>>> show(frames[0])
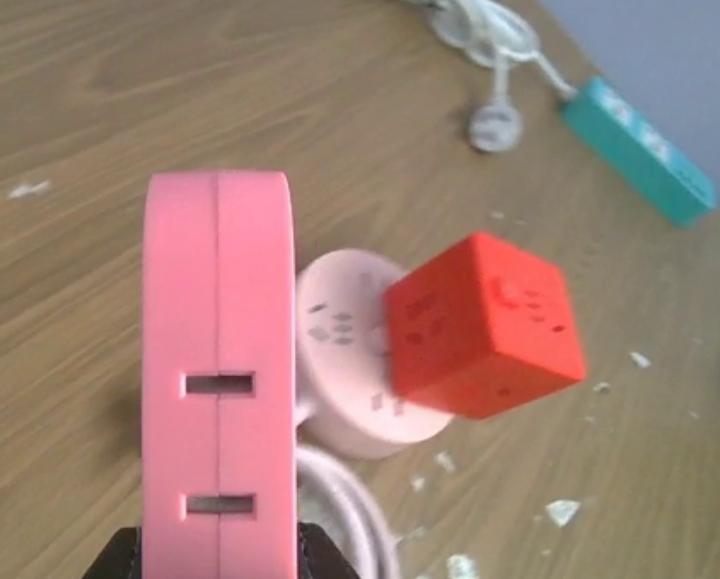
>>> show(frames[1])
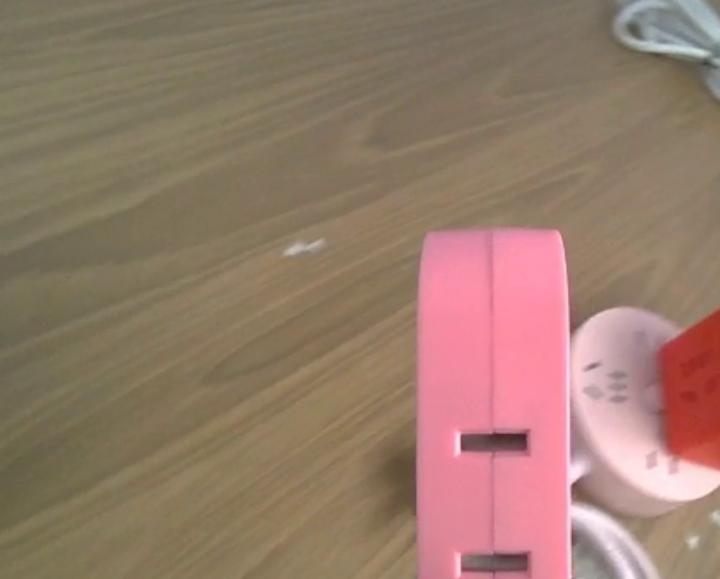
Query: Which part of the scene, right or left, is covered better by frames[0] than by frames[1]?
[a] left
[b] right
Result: [b]
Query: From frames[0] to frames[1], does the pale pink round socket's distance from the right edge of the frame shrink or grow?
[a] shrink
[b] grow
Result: [a]
